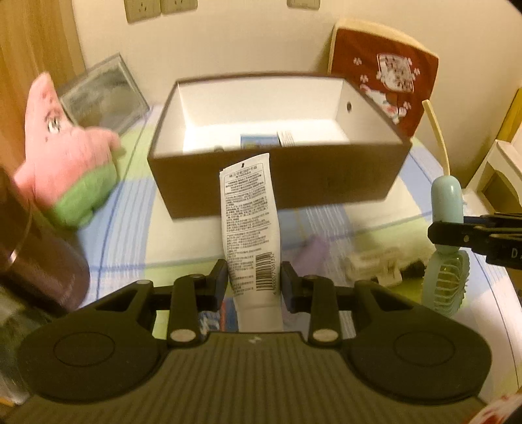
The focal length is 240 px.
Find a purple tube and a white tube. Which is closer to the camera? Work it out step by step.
Purple tube: at (315, 249), depth ≈ 28.9 cm
White tube: at (250, 212), depth ≈ 16.5 cm
Depths: 16.5 < 28.9
Answer: white tube
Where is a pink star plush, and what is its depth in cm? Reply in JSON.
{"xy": [62, 157], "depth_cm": 25.1}
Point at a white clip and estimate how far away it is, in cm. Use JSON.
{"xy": [372, 266], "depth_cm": 25.8}
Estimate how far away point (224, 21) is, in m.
0.45
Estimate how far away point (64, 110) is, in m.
0.34
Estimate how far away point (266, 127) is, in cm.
49.1
